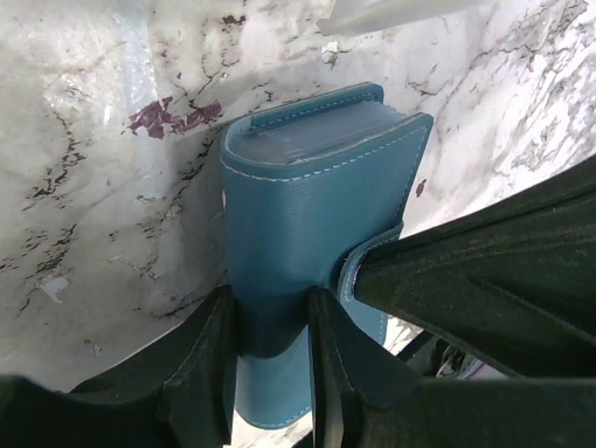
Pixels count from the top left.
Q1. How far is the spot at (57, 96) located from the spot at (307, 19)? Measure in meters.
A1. Around 0.071 m.

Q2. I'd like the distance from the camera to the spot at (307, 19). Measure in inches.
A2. Around 5.1 in.

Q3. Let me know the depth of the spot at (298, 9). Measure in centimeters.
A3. Around 12.5 cm.

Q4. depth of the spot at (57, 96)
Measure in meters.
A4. Around 0.092 m.

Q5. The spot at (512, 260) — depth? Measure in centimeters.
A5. Around 12.5 cm.

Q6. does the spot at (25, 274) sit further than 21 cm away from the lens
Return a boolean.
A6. False

